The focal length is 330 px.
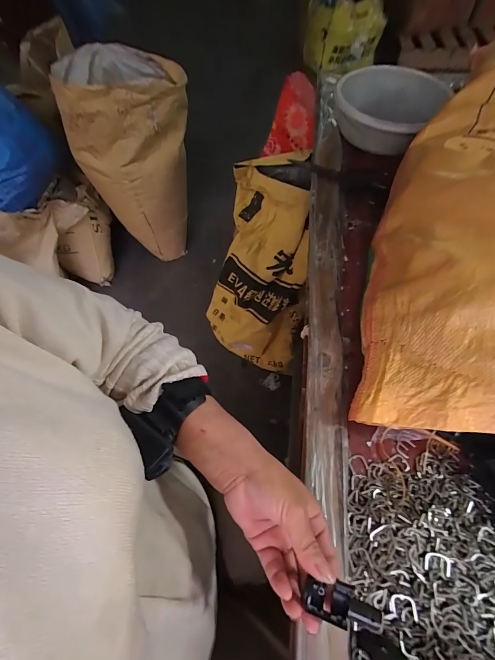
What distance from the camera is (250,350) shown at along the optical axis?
3.597 feet

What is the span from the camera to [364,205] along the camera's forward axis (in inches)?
21.61

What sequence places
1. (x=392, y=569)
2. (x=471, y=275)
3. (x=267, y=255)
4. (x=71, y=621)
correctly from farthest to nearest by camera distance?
1. (x=267, y=255)
2. (x=471, y=275)
3. (x=392, y=569)
4. (x=71, y=621)

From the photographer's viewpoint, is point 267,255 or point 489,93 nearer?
point 489,93

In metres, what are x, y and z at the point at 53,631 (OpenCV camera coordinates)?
(-0.087, 0.135, 0.145)

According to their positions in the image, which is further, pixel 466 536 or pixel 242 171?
pixel 242 171

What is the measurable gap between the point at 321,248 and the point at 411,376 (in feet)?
0.787

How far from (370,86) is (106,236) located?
1.109 m

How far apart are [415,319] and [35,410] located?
34.3cm

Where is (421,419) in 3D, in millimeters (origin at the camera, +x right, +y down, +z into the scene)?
(169, 88, 317)

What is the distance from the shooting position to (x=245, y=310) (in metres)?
1.087

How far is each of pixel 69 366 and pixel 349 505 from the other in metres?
0.290

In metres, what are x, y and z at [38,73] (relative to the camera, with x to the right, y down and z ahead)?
(-0.914, -1.122, 1.421)

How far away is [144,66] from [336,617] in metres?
1.456

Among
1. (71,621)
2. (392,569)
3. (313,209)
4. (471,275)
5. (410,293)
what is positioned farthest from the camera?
(313,209)

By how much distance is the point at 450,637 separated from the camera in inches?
9.98

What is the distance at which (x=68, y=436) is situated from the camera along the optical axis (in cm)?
18.8

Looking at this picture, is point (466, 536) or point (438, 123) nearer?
point (466, 536)

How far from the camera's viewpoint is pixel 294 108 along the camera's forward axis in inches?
36.97

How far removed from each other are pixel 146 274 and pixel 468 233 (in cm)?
128.8

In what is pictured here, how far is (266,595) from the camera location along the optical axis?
0.413m

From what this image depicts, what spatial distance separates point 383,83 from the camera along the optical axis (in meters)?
0.651

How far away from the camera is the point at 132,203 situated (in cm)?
120.3
